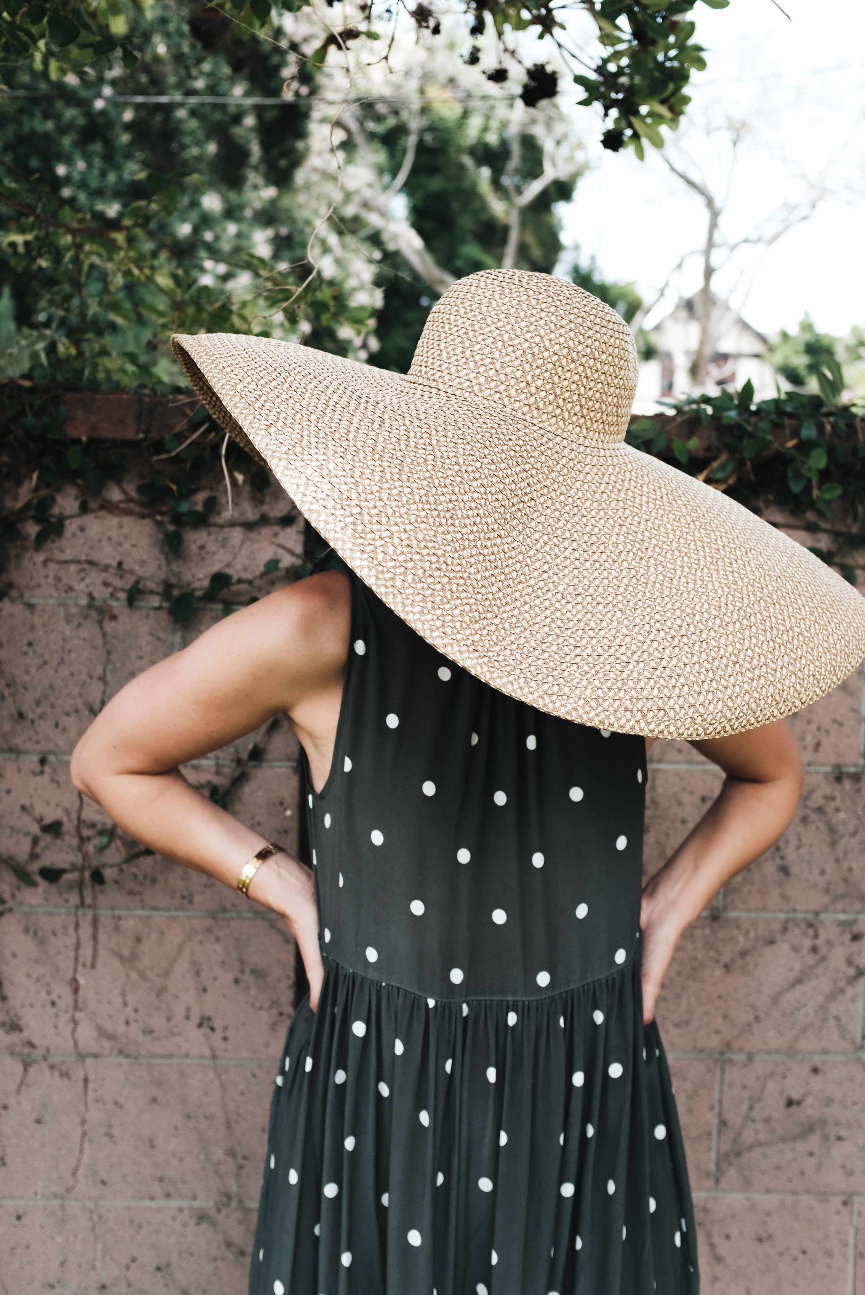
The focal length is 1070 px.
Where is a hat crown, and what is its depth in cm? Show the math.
Location: (533, 352)
Edge pixels: (429, 314), (633, 391)
Apparent size = sqrt((633 - 429)^2 + (391 - 314)^2) = 218 px
Actual size ≈ 18.0 cm
Distance = focal length * actual size / apparent size = 1070 * 18.0 / 218 = 88.3 cm
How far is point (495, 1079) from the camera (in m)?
0.93
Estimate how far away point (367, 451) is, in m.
0.76
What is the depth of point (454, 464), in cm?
78.2
